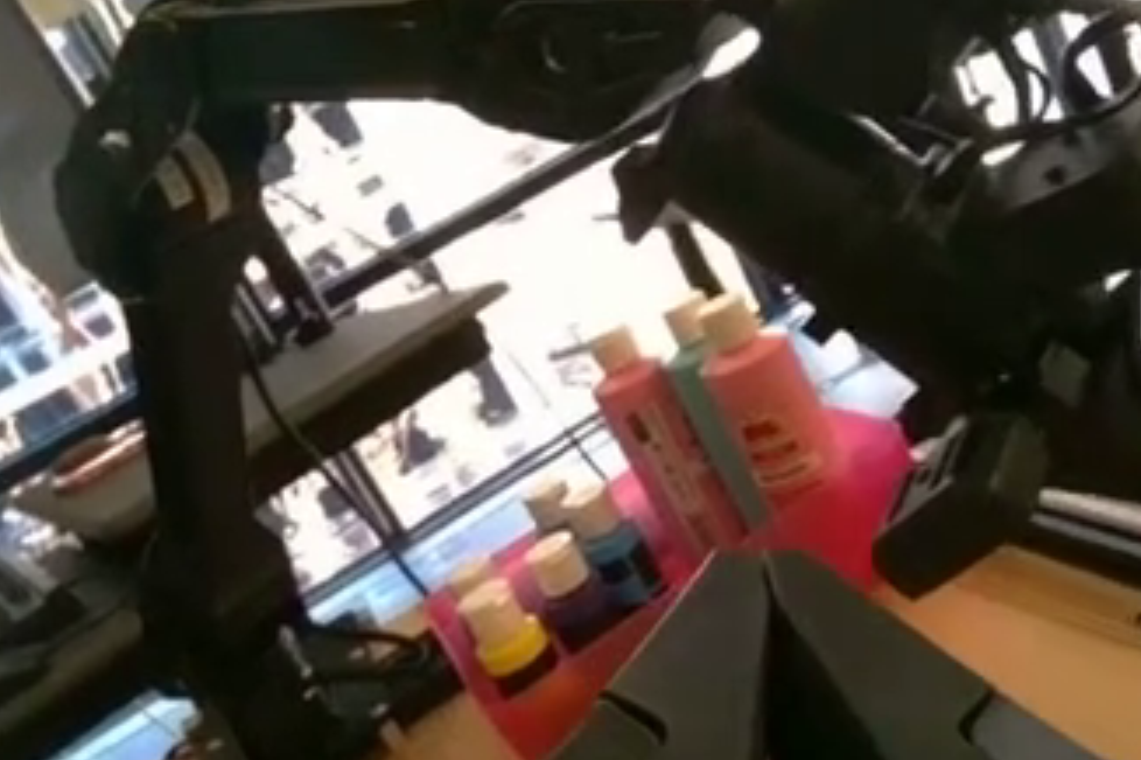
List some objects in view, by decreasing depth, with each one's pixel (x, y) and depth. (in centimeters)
1. pink paint bottle: [638, 401]; 62.9 cm
2. teal paint bottle: [684, 365]; 60.2 cm
3. dark blue paint bottle: [617, 551]; 60.0 cm
4. dark blue paint bottle: [572, 604]; 56.0 cm

